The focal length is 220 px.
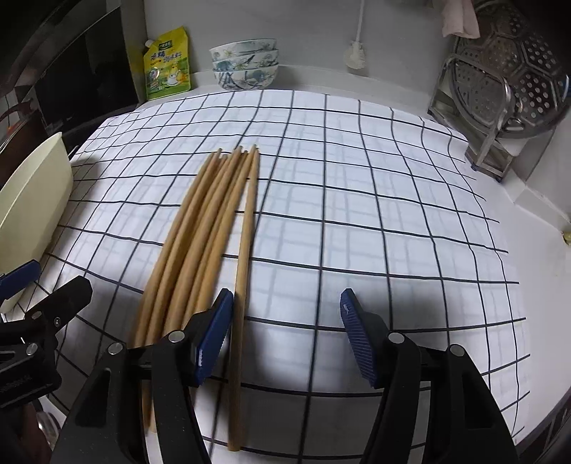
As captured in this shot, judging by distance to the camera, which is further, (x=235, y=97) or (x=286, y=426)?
(x=235, y=97)

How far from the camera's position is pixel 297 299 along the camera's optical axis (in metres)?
0.13

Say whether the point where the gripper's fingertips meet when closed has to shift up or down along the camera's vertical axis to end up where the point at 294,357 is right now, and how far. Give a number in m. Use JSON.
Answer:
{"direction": "down", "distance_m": 0.025}

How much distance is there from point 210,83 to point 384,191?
0.45 metres

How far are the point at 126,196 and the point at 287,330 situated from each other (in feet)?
0.64

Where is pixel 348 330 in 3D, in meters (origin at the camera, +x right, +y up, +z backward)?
(0.031, -0.043, -0.101)

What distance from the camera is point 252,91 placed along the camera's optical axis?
10.61 inches

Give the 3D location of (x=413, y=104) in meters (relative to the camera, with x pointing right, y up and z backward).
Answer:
(0.275, 0.304, -0.348)

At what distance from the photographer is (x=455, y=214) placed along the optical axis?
0.17 meters

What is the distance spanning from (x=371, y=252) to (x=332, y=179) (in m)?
0.08

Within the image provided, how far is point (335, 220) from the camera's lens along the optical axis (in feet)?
0.53

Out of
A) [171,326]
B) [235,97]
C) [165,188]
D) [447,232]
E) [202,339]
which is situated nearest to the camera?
[202,339]

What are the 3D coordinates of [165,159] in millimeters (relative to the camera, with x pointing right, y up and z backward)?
(-137, 95, -207)

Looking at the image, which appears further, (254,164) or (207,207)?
(254,164)

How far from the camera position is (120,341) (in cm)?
10.2

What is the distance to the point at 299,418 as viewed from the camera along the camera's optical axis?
88 mm

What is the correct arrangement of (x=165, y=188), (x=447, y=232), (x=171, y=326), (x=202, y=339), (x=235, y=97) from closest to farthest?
1. (x=202, y=339)
2. (x=171, y=326)
3. (x=447, y=232)
4. (x=165, y=188)
5. (x=235, y=97)

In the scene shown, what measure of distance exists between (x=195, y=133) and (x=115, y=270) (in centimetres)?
19.4

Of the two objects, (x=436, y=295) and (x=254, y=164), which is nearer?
(x=436, y=295)

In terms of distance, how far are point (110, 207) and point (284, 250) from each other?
0.602 feet

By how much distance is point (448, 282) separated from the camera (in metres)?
0.13

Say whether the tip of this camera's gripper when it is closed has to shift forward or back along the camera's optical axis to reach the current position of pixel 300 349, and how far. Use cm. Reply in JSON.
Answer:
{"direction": "back", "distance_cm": 1.9}

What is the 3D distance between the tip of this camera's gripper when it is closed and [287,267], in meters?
0.02

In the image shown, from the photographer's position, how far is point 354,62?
302 millimetres

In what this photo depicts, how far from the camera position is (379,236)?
0.505 ft

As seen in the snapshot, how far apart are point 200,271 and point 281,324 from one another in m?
0.06

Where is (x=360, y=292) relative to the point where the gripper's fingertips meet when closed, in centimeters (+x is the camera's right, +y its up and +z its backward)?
(4.5, 0.6, 0.0)
